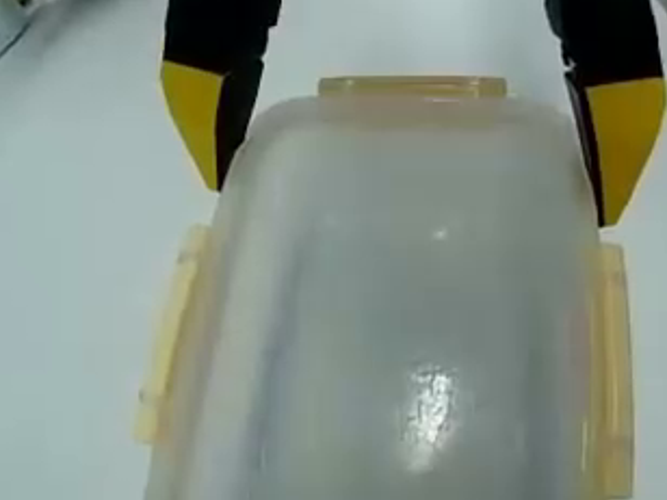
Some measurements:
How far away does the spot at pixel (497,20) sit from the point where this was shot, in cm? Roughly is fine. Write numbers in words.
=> twenty-seven centimetres
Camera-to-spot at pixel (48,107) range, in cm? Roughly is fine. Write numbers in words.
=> thirty-five centimetres
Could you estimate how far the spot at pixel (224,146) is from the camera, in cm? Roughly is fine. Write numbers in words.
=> fourteen centimetres
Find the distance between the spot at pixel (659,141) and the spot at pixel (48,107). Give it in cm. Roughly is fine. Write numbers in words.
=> forty-seven centimetres
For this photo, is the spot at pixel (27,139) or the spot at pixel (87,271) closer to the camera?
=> the spot at pixel (87,271)
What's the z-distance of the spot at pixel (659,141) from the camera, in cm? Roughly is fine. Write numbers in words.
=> twenty centimetres
